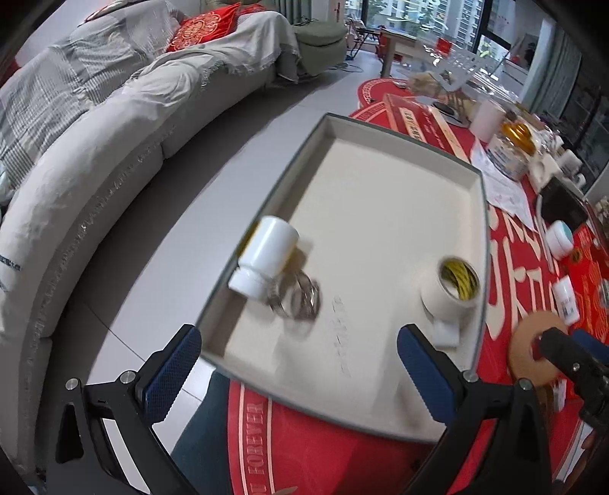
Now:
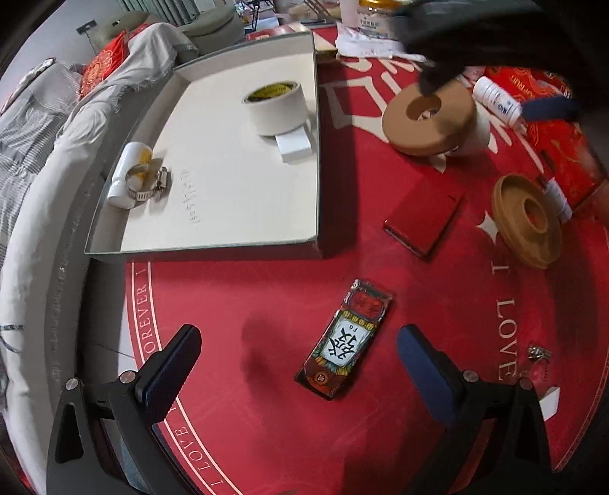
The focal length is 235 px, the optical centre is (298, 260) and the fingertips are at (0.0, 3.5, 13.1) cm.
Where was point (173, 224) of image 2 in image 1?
[317, 363]
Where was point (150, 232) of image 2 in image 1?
[282, 354]
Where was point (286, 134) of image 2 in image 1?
[445, 323]
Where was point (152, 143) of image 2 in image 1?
[287, 213]
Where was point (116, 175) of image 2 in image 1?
[248, 260]
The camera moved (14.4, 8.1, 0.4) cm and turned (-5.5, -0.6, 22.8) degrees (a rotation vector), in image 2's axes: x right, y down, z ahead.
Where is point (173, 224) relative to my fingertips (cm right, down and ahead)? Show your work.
In image 1: (317, 363)
Lens distortion: too large to triangulate
Estimated depth ~ 16.9 cm
Right of the camera ~ -10.2 cm
Down from the camera ~ -2.9 cm
From the fingertips = (right, down, depth) - fingertips = (-10.2, -2.9, 16.9) - (0.0, 3.5, 13.1) = (-10.2, -6.4, 3.8) cm
Between the fingers? no
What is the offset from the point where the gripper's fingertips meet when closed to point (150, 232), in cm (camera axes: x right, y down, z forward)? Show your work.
In image 1: (282, 354)
Lens distortion: too large to triangulate
Estimated depth ~ 17.3 cm
Right of the camera ~ -12.9 cm
Down from the camera ~ -2.5 cm
From the fingertips = (right, down, depth) - fingertips = (-12.9, -2.5, 17.3) - (0.0, 3.5, 13.1) = (-12.9, -6.0, 4.2) cm
Between the fingers? no
